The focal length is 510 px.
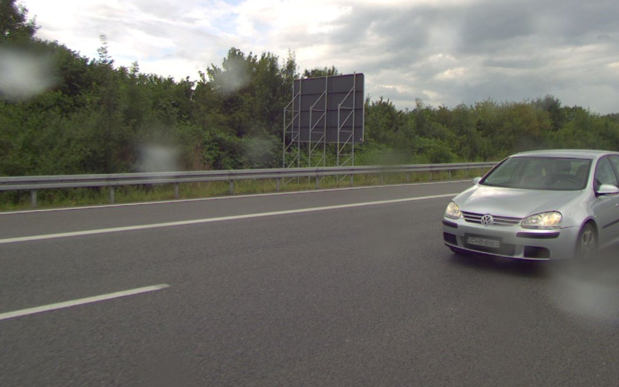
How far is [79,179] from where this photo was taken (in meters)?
13.1

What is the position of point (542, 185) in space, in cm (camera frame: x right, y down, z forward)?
(314, -12, 705)

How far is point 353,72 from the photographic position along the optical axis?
2270 cm

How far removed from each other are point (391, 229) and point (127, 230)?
471 centimetres

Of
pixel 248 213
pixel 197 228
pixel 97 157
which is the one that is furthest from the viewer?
pixel 97 157

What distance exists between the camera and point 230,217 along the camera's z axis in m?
10.4

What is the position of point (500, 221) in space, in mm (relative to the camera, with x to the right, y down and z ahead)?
(2360, 320, 6481)

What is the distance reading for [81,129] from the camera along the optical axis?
15.0 metres

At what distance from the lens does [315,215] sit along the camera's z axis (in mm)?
10965

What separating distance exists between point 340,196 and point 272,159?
18.8 m

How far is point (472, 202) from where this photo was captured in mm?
7001

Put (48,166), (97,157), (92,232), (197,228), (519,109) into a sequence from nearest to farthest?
(92,232), (197,228), (48,166), (97,157), (519,109)

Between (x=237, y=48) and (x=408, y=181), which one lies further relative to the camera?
(x=237, y=48)

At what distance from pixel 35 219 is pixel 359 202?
7567mm

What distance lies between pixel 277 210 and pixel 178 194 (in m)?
4.73

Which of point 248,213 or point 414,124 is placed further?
point 414,124

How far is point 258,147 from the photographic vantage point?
3262 centimetres

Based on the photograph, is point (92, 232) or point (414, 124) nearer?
point (92, 232)

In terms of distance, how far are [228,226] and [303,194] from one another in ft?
20.9

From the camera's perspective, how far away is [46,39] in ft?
90.8

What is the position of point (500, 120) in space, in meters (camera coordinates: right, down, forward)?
(21.58, -8.05, 58.22)

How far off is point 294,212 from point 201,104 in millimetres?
25237

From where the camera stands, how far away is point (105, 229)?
8870 millimetres
